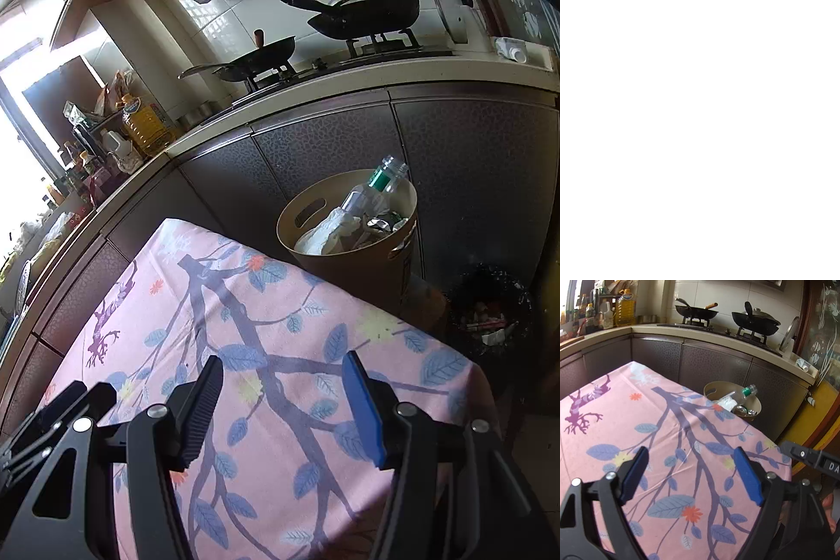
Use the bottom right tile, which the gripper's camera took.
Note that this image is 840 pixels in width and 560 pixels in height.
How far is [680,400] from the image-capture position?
318 mm

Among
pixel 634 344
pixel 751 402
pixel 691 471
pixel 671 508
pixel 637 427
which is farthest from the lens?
pixel 634 344

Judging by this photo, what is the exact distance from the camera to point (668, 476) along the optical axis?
7.47 inches

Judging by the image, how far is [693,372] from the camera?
28.53 inches

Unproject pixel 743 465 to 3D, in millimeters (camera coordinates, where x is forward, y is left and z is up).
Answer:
(93, -34, -35)

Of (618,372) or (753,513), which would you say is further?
(618,372)

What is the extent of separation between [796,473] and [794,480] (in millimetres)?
54

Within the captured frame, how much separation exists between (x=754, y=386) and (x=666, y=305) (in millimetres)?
1148

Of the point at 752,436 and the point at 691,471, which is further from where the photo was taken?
the point at 752,436

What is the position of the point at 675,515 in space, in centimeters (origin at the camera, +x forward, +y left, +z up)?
(14.9, 3.2, -13.5)

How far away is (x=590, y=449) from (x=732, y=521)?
27.2 centimetres

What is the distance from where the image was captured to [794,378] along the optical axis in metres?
0.540

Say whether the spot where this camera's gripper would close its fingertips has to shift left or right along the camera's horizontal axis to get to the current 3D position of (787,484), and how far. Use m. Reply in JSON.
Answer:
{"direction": "right", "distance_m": 0.066}

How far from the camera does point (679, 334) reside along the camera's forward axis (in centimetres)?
58.8

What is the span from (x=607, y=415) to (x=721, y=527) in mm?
308

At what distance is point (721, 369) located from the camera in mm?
661

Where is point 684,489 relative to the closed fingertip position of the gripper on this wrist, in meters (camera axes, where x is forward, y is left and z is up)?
(0.050, 0.012, -0.074)

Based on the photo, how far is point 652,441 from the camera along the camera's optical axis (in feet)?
0.744

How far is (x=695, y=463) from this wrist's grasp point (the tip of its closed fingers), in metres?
0.094

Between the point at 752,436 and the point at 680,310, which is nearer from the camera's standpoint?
the point at 752,436

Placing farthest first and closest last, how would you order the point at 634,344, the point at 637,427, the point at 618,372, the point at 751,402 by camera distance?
the point at 634,344, the point at 751,402, the point at 618,372, the point at 637,427

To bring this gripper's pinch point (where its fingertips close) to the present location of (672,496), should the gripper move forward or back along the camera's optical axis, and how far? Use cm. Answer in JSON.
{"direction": "forward", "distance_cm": 3.8}

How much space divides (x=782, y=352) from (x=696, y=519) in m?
0.969

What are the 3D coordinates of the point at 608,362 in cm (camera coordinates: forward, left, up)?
(58.9, 53.3, 34.0)

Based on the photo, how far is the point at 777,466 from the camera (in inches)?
9.45

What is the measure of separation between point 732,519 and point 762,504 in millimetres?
147

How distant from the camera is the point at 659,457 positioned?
0.209m
